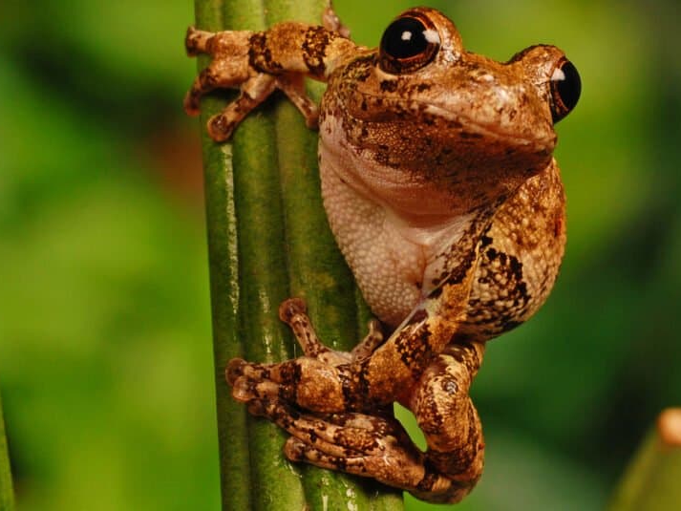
the brown frog at <408, 231> distance from lens (centimeters): 13.3
